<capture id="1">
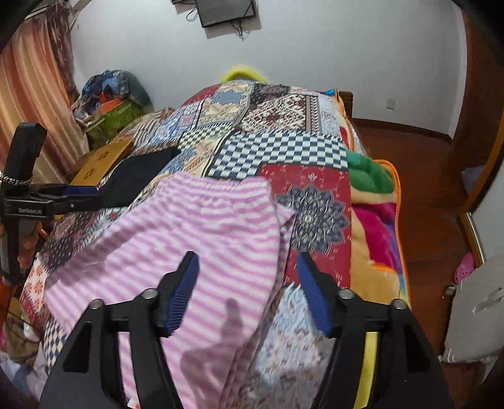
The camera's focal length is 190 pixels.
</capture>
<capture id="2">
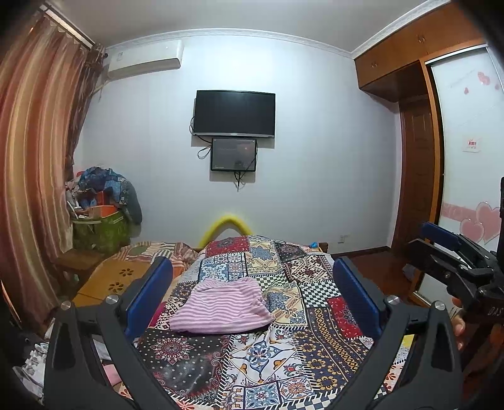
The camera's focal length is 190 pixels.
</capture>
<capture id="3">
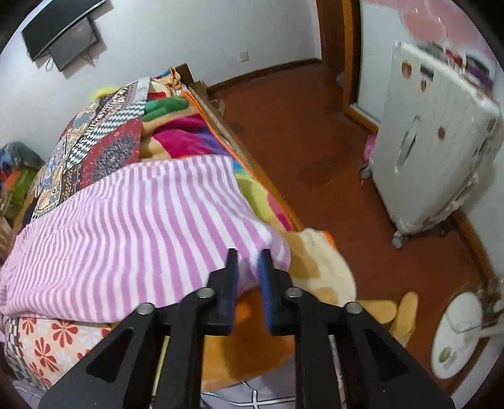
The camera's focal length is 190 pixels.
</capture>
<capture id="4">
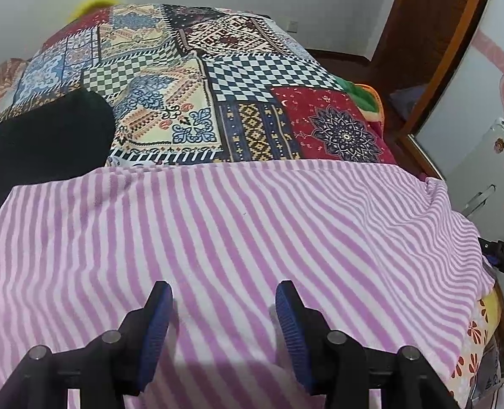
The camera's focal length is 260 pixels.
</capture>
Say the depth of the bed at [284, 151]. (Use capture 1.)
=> The bed at [284, 151] lies at roughly 0.362 metres from the camera.
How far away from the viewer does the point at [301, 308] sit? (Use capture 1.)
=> In camera coordinates, the point at [301, 308] has a depth of 0.186 metres.
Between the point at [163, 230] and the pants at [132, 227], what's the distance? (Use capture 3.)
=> The segment joining the point at [163, 230] and the pants at [132, 227] has a length of 0.037 metres.
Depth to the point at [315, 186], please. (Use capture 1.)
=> The camera is separated from the point at [315, 186] by 0.298 metres.
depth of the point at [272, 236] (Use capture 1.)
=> From the look of it, the point at [272, 236] is 0.217 metres from the camera.
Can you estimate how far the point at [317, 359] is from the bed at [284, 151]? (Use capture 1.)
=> Measured in 3D, the distance from the bed at [284, 151] to the point at [317, 359] is 0.344 metres.
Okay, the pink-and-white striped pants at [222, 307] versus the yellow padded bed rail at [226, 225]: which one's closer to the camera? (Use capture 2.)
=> When the pink-and-white striped pants at [222, 307] and the yellow padded bed rail at [226, 225] are compared by distance to the camera, the closer is the pink-and-white striped pants.
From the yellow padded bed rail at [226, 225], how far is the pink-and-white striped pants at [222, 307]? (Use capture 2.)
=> The yellow padded bed rail at [226, 225] and the pink-and-white striped pants at [222, 307] are 1.293 metres apart.
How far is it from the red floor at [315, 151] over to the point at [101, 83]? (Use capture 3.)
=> Measured in 3D, the distance from the red floor at [315, 151] to the point at [101, 83] is 1.642 metres.
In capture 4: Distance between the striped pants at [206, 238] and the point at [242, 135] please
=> As the crow flies, the striped pants at [206, 238] to the point at [242, 135] is 0.157 metres.
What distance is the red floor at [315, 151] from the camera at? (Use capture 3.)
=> In camera coordinates, the red floor at [315, 151] has a depth of 0.886 metres.
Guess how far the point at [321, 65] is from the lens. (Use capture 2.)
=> The point at [321, 65] sits 1.658 metres from the camera.
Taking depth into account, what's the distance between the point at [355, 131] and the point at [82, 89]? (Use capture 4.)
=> The point at [355, 131] and the point at [82, 89] are 0.464 metres apart.
